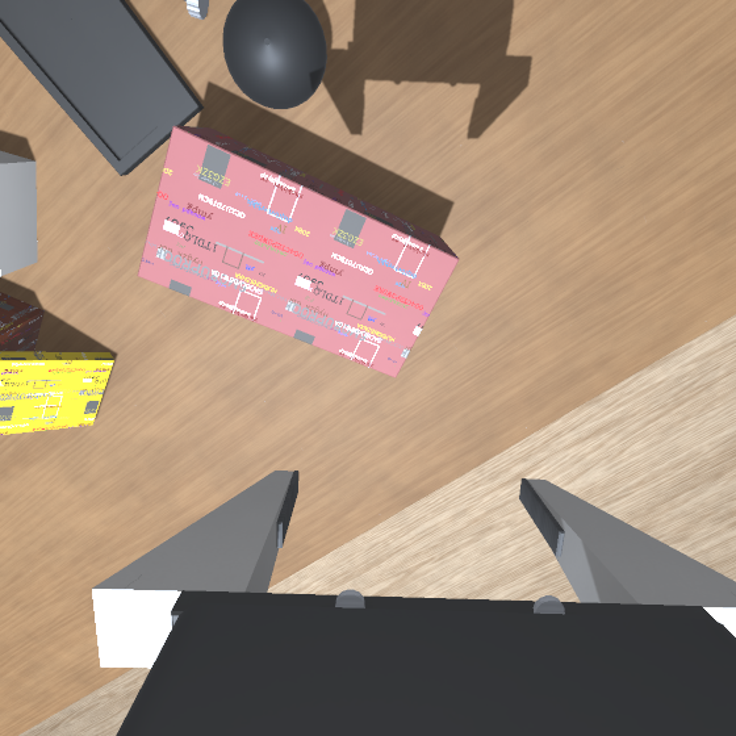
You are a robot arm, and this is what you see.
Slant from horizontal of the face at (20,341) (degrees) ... 90
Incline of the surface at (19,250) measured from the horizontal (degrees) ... 90
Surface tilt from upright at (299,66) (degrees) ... 51
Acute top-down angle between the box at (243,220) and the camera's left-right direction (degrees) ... 24
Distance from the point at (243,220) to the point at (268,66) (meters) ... 0.091
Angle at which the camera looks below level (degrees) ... 64
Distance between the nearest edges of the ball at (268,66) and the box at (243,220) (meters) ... 0.031
